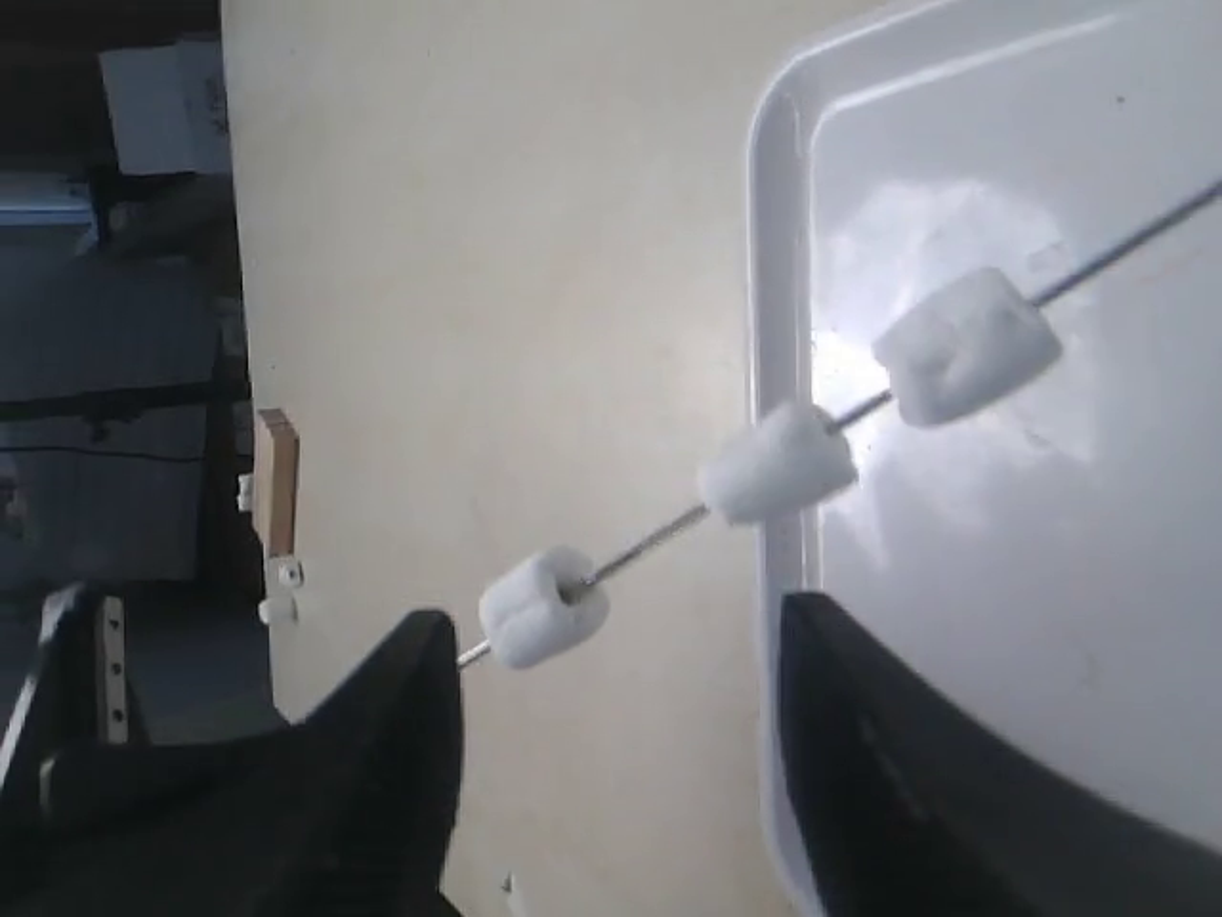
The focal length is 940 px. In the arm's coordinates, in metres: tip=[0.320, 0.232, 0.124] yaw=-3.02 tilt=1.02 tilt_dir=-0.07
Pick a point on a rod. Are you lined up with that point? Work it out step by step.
Rod: pixel (1203, 199)
Where the gripper would land if it went straight down: (1187, 525)
Offset right in the image ≈ -0.005 m
Offset up in the image ≈ 0.065 m
Image right, in the arm's axes = (cos(yaw), sin(yaw)) = (cos(-3.02), sin(-3.02)) = (-0.993, -0.121)
Image up, in the arm's axes = (-sin(yaw), cos(yaw)) = (0.121, -0.993)
Move = offset right * image right + offset up * image up = -0.005 * (-0.993, -0.121) + 0.065 * (0.121, -0.993) = (0.013, -0.064) m
Target = tip + move = (0.320, 0.232) + (0.013, -0.064) = (0.333, 0.168) m
Distance to move = sqrt(0.013^2 + (-0.064)^2) = 0.065 m
Lined up (within 0.02 m)? 0.065 >= 0.02, so no
